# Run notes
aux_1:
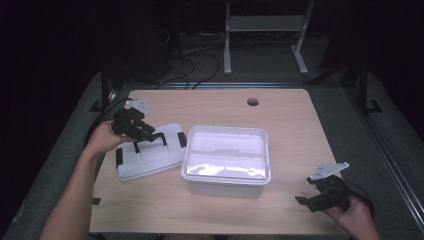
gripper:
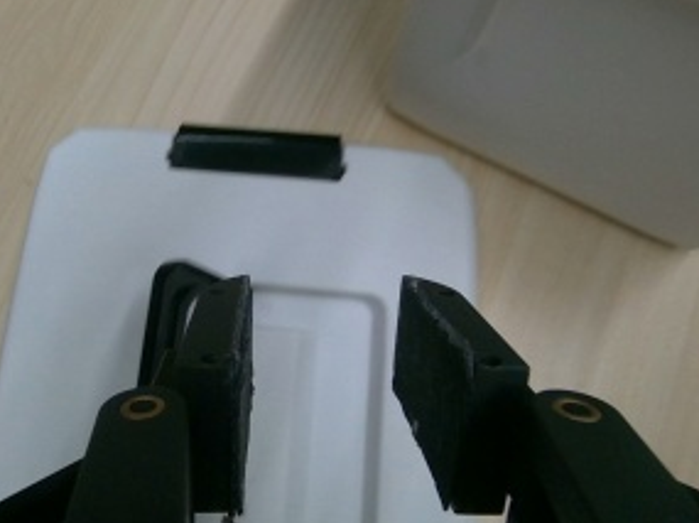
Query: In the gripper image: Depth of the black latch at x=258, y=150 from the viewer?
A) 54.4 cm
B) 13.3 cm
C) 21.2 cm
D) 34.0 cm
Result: C)
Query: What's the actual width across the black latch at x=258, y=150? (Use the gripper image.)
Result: 1.7 cm
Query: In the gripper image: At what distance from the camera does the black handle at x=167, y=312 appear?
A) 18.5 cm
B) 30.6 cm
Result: A)
